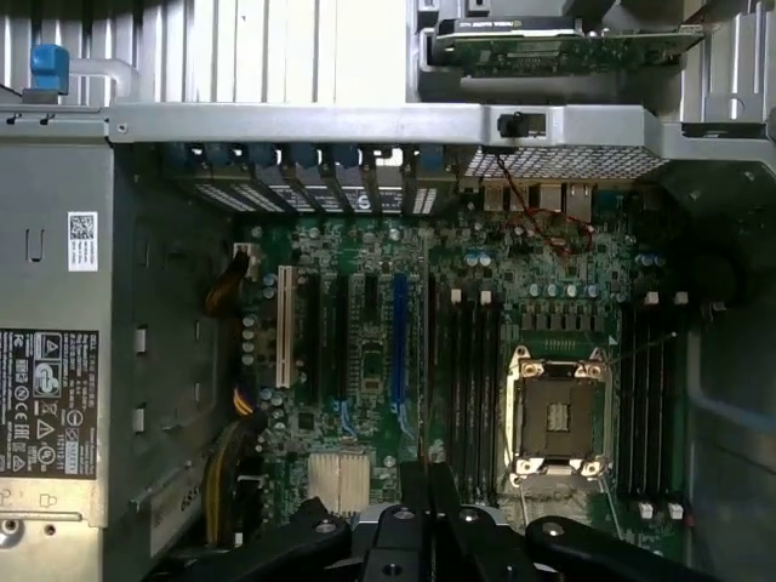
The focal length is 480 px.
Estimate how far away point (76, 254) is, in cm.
20.3
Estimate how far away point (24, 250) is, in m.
0.20
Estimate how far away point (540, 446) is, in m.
0.34
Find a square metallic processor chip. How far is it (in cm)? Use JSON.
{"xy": [555, 405], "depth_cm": 34.5}
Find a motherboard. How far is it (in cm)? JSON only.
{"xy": [475, 338], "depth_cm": 34.4}
